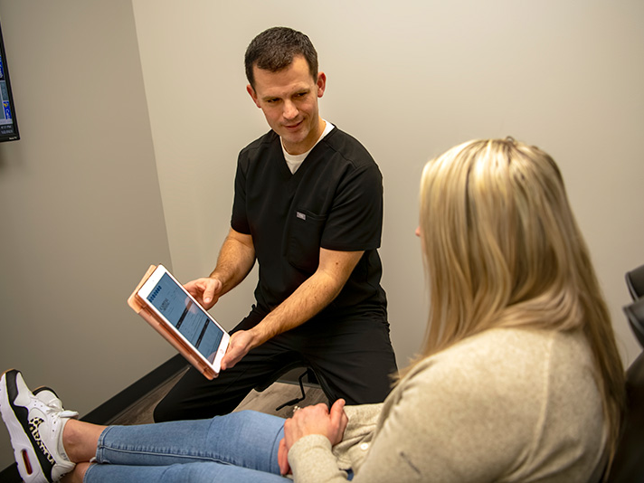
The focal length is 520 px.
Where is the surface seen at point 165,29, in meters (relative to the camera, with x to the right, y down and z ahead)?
(-0.69, -0.94, 2.31)

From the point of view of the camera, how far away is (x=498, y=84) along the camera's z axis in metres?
1.86

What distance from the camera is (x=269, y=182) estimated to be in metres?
1.80

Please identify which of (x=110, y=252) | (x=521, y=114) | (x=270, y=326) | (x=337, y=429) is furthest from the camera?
(x=110, y=252)

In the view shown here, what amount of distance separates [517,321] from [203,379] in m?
1.18

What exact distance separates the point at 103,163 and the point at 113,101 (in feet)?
0.92

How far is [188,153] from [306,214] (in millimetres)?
964

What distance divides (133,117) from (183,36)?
16.8 inches

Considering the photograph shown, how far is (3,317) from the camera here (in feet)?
6.11

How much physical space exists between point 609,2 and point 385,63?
767mm

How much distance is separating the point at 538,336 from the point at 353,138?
3.90 feet

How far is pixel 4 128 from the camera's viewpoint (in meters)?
1.71

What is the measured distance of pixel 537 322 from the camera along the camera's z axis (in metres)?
0.74

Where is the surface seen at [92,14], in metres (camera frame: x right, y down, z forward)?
(-0.95, -0.94, 2.16)

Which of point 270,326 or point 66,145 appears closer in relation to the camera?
point 270,326

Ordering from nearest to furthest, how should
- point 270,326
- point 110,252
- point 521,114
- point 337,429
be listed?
point 337,429 → point 270,326 → point 521,114 → point 110,252

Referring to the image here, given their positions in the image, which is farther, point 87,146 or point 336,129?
point 87,146

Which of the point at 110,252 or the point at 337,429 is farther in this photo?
the point at 110,252

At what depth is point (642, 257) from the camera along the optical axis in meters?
1.83

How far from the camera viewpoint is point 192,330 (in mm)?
1330

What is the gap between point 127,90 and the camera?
234 cm

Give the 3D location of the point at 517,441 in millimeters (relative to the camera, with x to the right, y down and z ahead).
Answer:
(264, 270, 690)

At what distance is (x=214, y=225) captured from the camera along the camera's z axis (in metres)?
2.48
